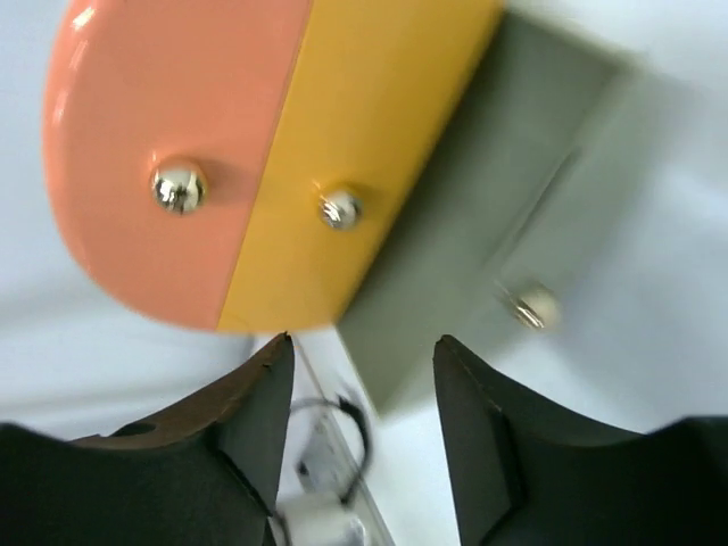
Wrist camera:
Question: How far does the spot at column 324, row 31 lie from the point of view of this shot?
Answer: 17.3 cm

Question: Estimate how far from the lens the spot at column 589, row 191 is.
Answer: 25.8 cm

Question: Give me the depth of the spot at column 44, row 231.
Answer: 51.8 cm

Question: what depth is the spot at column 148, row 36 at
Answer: 15.2 cm

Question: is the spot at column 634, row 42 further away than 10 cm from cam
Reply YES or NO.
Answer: YES

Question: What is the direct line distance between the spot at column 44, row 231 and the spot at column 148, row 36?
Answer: 47.8 cm

